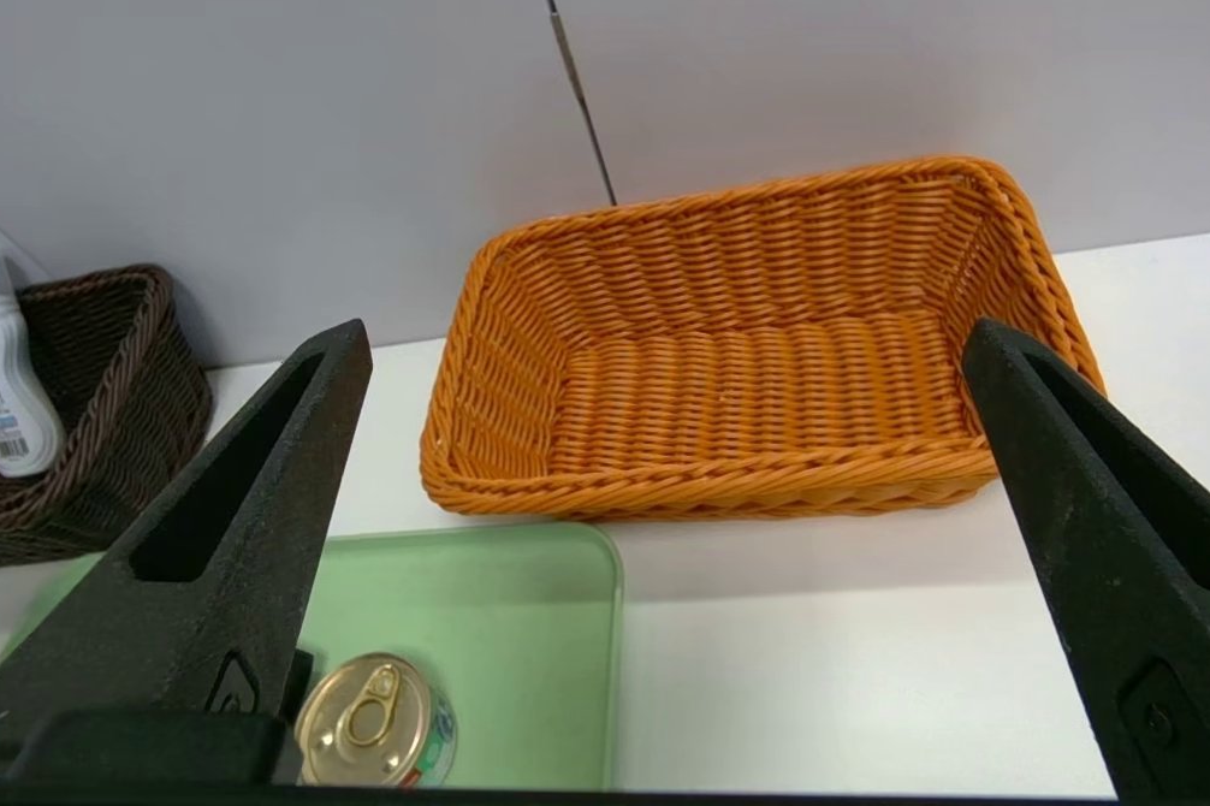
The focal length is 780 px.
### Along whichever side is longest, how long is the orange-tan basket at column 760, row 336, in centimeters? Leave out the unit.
30

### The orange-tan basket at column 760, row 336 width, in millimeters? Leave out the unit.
184

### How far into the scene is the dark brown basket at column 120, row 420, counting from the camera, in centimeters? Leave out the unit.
46

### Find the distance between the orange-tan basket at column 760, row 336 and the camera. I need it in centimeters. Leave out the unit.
48

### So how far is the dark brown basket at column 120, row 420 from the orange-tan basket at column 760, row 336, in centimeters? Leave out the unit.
39

